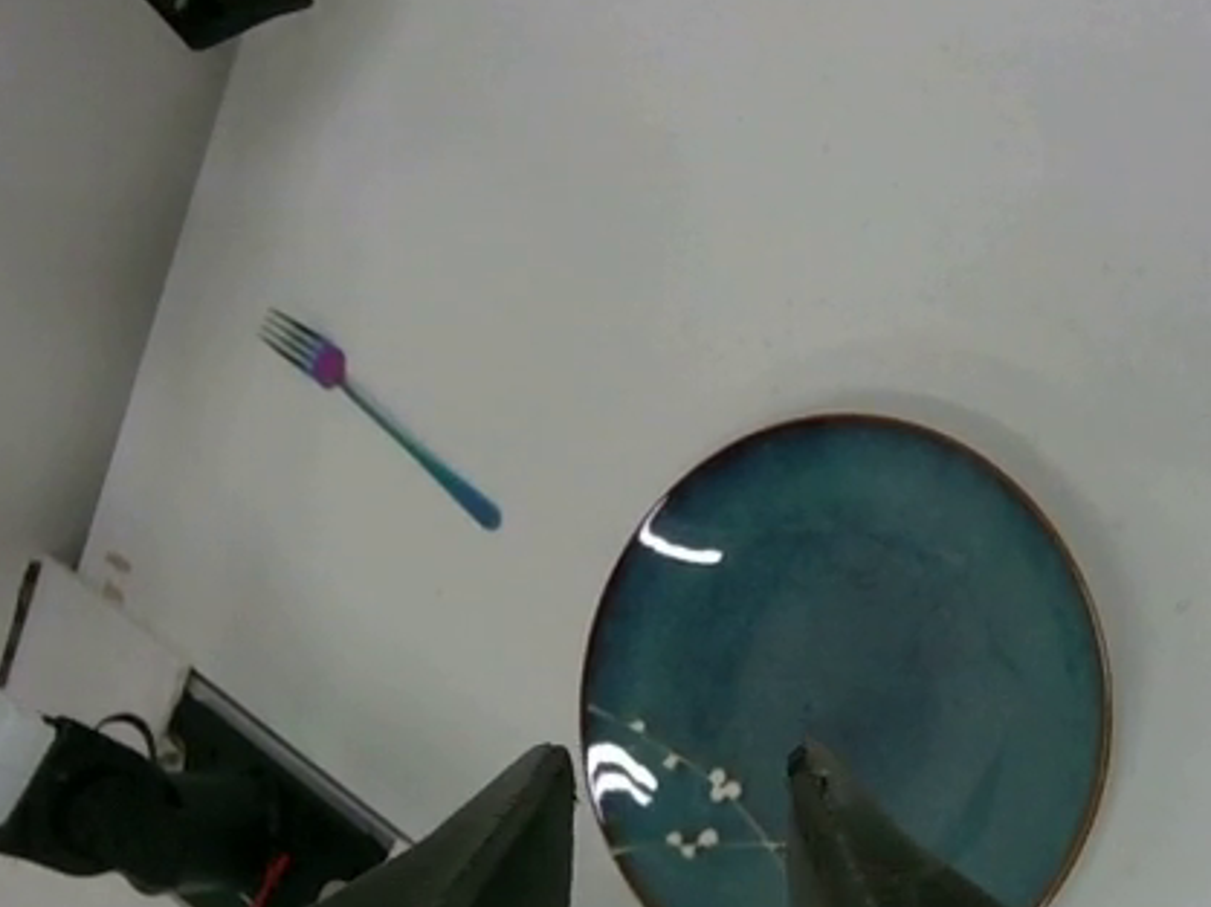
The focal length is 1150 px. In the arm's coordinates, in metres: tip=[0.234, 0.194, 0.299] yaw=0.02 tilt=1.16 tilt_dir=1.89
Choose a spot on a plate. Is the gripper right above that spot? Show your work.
Plate: pixel (844, 581)
Spot straight below the gripper: (1169, 798)
Gap right in the image ≈ -0.103 m
Gap up in the image ≈ 0.081 m
Image right, in the arm's axes = (cos(yaw), sin(yaw)) = (cos(0.02), sin(0.02)) = (1.000, 0.020)
Image up, in the arm's axes = (-sin(yaw), cos(yaw)) = (-0.020, 1.000)
Move = gap right * image right + gap up * image up = -0.103 * (1.000, 0.020) + 0.081 * (-0.020, 1.000) = (-0.105, 0.079) m
Goal = tip + move = (0.234, 0.194) + (-0.105, 0.079) = (0.129, 0.273) m
Distance to move = sqrt((-0.105)^2 + 0.079^2) = 0.131 m
Lined up (within 0.02 m)? 0.131 >= 0.02, so no
